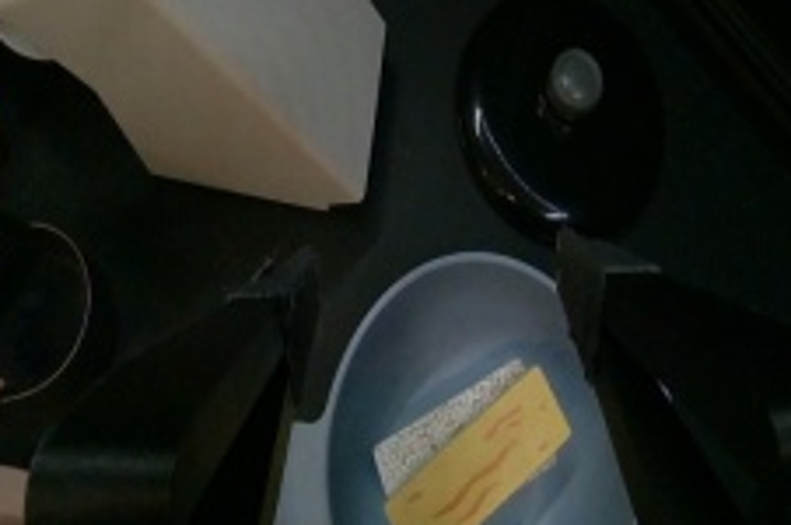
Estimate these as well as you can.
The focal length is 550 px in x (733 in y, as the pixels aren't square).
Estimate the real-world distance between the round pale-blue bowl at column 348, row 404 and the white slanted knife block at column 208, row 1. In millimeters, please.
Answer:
Measured point to point, the round pale-blue bowl at column 348, row 404 and the white slanted knife block at column 208, row 1 are 125 mm apart.
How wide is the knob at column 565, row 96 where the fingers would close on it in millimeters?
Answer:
A gripper closing on the knob at column 565, row 96 needs an opening of about 26 mm.
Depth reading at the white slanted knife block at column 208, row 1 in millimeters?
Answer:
In this image, the depth of the white slanted knife block at column 208, row 1 is roughly 182 mm.
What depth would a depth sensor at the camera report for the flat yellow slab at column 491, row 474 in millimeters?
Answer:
In this image, the depth of the flat yellow slab at column 491, row 474 is roughly 216 mm.
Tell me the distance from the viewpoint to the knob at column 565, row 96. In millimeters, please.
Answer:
The range from the camera to the knob at column 565, row 96 is 276 mm.
